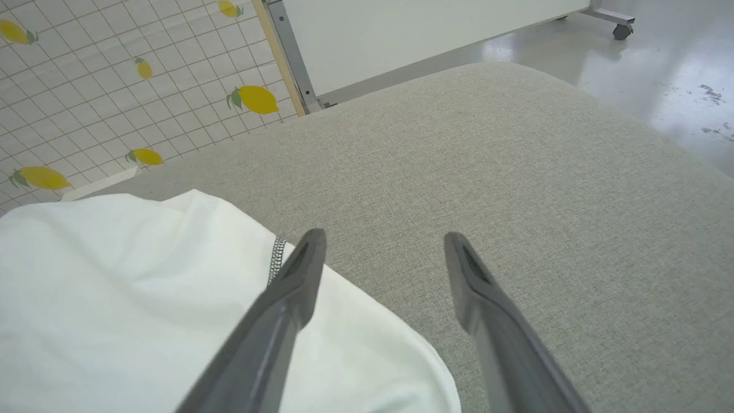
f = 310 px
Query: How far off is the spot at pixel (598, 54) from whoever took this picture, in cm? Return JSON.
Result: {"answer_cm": 105.6}
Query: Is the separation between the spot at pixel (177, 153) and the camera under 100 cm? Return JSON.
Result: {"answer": true}
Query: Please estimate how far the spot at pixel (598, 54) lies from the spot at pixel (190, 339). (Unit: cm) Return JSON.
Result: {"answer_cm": 141.5}
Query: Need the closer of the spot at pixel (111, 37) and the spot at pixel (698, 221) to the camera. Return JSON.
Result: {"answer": "spot at pixel (698, 221)"}
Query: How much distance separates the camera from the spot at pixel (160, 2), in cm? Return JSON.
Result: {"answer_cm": 63.0}
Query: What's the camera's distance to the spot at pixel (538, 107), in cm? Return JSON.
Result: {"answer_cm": 31.9}
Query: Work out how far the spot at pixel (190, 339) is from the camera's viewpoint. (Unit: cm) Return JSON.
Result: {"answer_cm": 18.5}
